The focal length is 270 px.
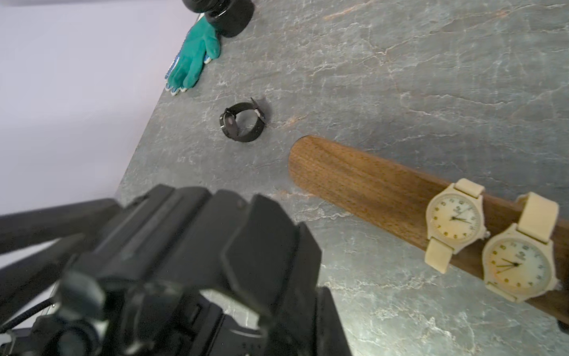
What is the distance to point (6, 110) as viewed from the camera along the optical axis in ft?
1.642

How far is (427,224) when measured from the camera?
173 millimetres

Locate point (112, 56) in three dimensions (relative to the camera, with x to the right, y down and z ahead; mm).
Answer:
(-373, -248, 591)

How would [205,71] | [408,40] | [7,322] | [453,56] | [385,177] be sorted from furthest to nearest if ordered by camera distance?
[205,71] > [408,40] > [453,56] > [385,177] > [7,322]

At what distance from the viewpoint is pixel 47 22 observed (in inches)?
19.90

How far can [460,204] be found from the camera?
16.3cm

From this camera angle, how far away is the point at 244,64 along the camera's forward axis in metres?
0.483

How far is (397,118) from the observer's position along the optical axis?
0.966 ft

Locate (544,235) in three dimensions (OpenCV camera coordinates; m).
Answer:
(0.140, 0.029, 0.139)

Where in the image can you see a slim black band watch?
(244, 122)

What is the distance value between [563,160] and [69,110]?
29.98 inches

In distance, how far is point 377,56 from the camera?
1.078 feet

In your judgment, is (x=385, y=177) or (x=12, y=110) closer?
(x=385, y=177)

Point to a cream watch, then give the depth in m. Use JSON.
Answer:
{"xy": [455, 220], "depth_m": 0.165}

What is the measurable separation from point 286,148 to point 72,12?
1.687ft

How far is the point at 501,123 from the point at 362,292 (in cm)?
20.1

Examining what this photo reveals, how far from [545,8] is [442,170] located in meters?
0.180

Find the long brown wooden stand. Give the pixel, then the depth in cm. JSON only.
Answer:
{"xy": [373, 185], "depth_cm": 20.7}

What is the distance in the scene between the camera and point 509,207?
154 millimetres

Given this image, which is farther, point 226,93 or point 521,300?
point 226,93
